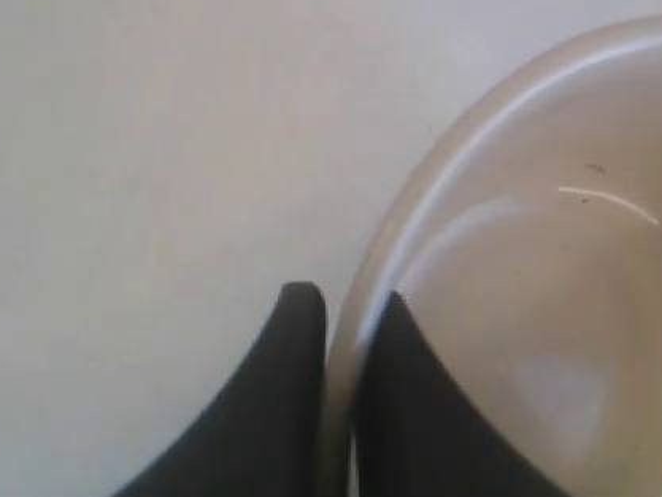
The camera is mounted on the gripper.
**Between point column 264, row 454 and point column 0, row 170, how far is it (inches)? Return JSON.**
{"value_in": 3.7}

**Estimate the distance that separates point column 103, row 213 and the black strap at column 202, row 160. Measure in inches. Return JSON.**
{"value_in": null}

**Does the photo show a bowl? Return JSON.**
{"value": true}

